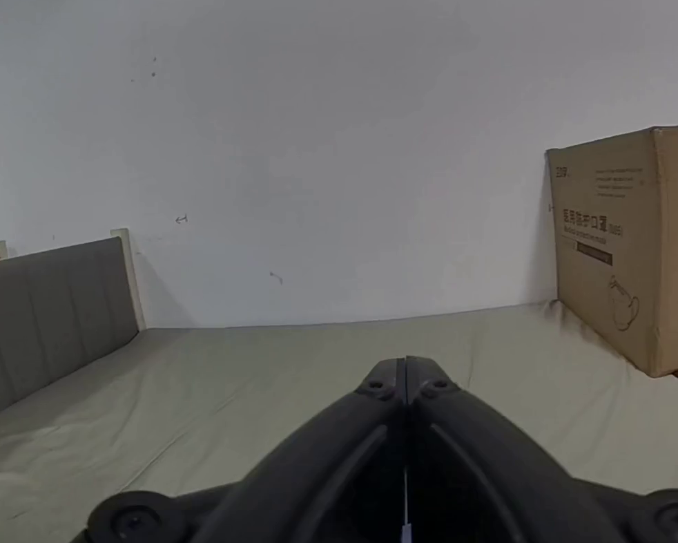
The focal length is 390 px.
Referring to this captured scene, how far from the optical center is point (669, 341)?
1.909 feet

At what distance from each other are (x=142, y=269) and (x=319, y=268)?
2.313 ft

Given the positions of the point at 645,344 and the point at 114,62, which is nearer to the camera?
the point at 645,344

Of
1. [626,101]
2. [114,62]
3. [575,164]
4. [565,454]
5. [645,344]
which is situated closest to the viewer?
[565,454]

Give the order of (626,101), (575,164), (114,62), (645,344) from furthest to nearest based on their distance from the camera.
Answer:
(114,62)
(626,101)
(575,164)
(645,344)

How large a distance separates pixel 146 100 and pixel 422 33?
102.9 centimetres

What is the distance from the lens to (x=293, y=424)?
72.6 centimetres

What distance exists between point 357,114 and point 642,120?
1.003m

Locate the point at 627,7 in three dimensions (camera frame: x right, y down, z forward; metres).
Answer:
(1.010, -0.909, 0.899)

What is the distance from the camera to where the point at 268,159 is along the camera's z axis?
1246mm

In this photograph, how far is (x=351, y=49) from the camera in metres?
1.122

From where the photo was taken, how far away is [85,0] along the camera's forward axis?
123.8 cm

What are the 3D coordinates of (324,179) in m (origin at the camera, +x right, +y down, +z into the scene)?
(-0.051, -0.292, 1.230)

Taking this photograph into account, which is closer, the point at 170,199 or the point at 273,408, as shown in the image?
the point at 273,408

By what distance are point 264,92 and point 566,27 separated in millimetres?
1060

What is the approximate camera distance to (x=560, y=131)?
3.496 feet

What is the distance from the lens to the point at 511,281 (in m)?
1.205

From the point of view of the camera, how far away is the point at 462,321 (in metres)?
1.142

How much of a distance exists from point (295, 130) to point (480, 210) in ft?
2.137

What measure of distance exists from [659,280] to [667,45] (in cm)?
106.6

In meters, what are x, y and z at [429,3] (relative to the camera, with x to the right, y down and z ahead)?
(0.272, -0.864, 1.042)

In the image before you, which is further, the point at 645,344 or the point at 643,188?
the point at 645,344

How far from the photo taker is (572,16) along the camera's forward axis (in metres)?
0.957
